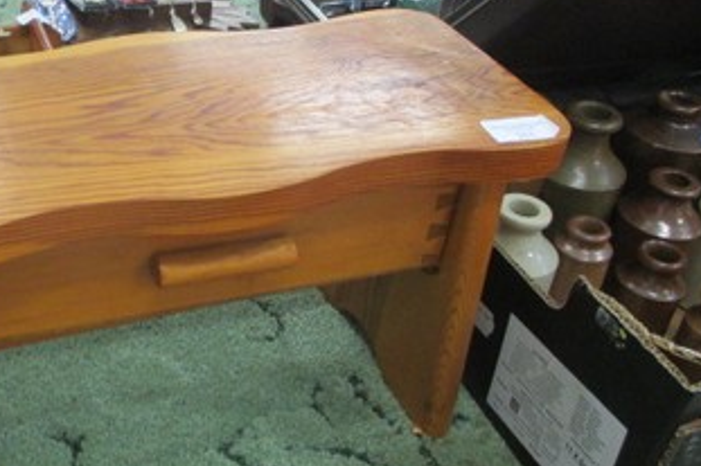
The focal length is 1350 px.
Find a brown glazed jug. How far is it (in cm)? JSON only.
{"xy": [587, 165], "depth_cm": 129.9}
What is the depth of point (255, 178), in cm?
107.1
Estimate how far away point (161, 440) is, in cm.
127.2
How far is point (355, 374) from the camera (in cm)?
134.2
